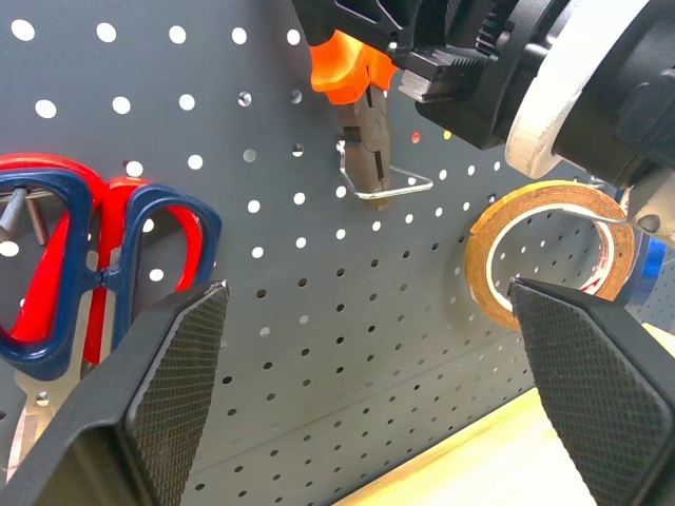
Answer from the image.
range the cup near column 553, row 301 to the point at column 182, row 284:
Not in frame.
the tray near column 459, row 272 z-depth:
Not in this picture.
